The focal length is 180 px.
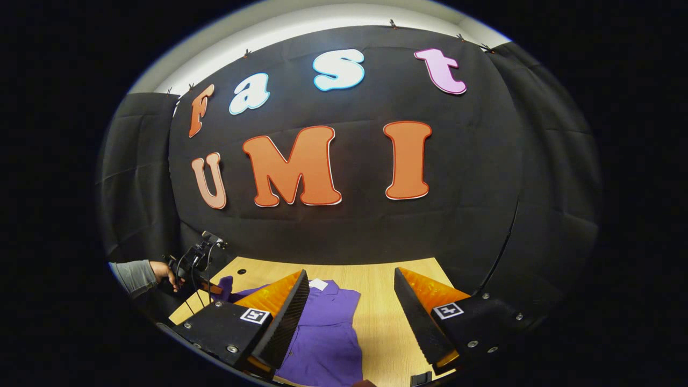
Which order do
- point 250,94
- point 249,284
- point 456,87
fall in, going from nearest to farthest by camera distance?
point 456,87 → point 250,94 → point 249,284

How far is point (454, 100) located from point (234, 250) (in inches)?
52.08

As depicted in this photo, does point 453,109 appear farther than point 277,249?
No

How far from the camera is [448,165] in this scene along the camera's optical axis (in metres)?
0.523

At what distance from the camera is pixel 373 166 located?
21.64 inches

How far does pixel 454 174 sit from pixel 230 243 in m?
1.136

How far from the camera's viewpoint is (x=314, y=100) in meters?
0.480

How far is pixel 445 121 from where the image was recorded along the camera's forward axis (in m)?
0.460

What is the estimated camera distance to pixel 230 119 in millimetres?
530

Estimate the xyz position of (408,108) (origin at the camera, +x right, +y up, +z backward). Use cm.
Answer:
(20.6, 32.9, -46.0)

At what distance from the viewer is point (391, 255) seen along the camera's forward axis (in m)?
0.728

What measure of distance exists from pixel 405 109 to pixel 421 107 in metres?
0.060

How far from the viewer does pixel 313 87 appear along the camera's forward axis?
0.463 metres

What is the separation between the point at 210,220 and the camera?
0.728 m

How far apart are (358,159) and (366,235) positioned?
0.339 meters

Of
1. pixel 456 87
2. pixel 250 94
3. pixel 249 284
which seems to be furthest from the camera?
pixel 249 284

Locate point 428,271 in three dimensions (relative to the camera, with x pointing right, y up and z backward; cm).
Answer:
(37.5, -37.2, -64.4)

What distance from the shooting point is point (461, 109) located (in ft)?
1.413

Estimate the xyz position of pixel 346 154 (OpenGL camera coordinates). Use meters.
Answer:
(0.007, 0.159, -0.539)

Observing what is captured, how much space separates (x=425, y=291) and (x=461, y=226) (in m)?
0.689

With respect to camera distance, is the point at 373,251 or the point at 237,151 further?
the point at 373,251

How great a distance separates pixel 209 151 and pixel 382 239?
0.888 meters

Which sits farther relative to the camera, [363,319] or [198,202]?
[198,202]
